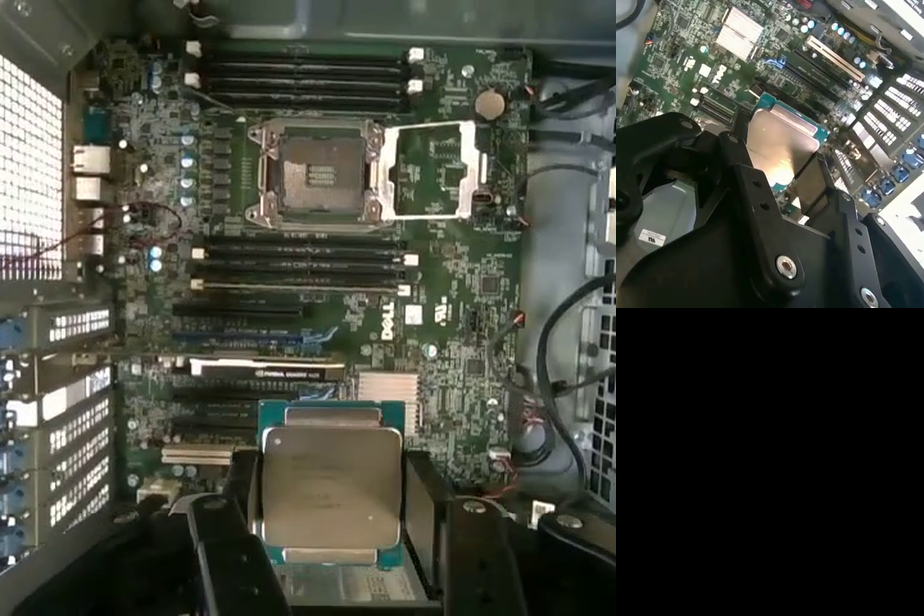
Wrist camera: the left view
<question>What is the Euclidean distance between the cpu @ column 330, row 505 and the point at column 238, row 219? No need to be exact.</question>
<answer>24 centimetres</answer>
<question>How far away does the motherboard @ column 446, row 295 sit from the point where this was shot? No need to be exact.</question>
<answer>36 centimetres</answer>
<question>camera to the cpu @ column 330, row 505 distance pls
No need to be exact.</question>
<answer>16 centimetres</answer>
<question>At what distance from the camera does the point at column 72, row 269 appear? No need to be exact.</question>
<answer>32 centimetres</answer>
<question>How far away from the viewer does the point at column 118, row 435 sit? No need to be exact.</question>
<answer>36 centimetres</answer>
